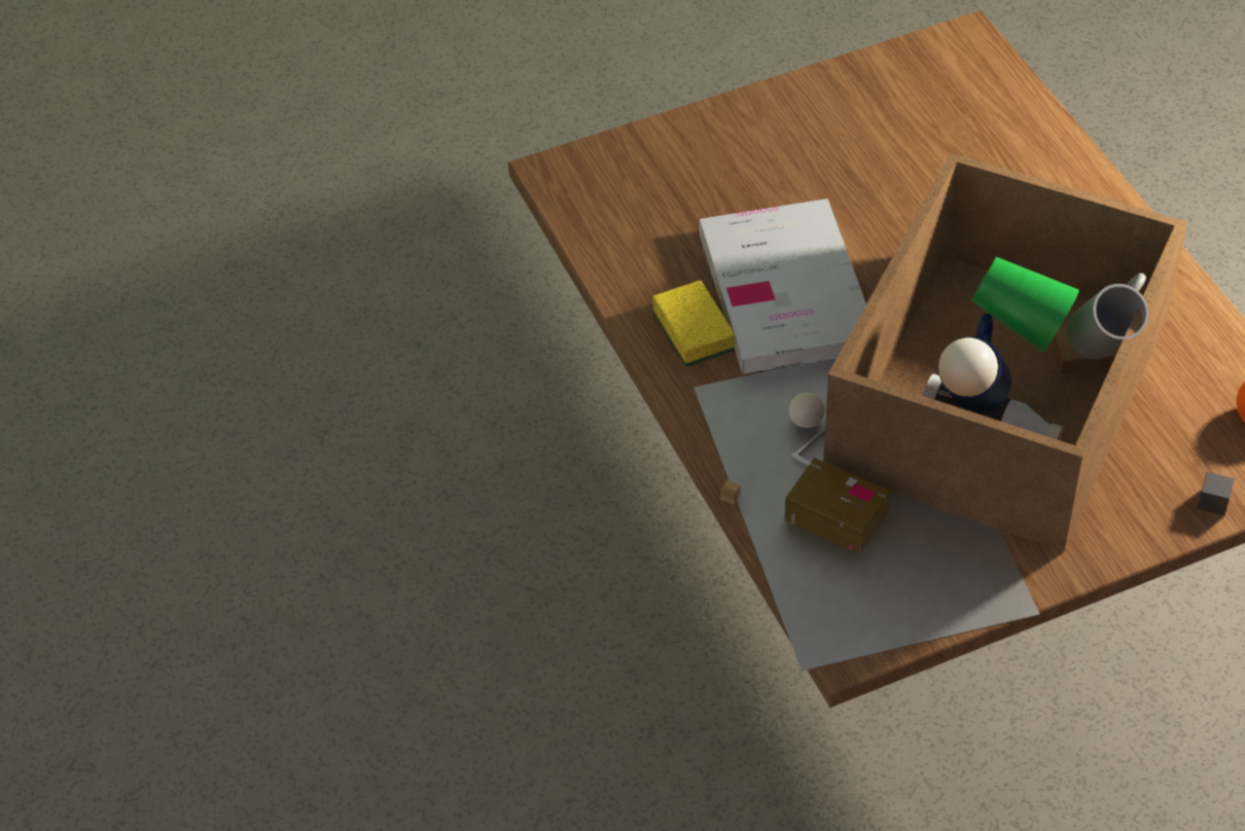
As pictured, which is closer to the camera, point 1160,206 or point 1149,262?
point 1149,262

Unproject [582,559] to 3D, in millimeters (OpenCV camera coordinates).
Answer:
(-60, 213, 3476)

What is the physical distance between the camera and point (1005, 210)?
9.526ft

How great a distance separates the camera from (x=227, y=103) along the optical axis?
415.9cm

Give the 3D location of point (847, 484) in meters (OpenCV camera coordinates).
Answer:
(0.261, 0.079, 2.716)

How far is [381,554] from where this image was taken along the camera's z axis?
11.458 ft

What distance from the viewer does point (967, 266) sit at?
3.00m

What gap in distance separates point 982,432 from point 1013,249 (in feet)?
1.35

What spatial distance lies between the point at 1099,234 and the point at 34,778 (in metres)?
1.62

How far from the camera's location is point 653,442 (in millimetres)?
3620

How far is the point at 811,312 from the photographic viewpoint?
9.571ft

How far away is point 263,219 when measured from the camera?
3.96 meters

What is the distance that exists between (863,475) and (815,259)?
346 millimetres

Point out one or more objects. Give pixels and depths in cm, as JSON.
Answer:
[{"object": "cup", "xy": [1025, 302], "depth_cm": 270.5}, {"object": "sponge", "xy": [693, 323], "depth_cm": 290.7}]

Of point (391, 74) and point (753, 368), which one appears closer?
point (753, 368)

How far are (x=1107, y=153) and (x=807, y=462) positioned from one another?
145.8 centimetres

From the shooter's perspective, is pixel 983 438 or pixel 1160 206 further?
pixel 1160 206

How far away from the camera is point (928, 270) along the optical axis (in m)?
2.93
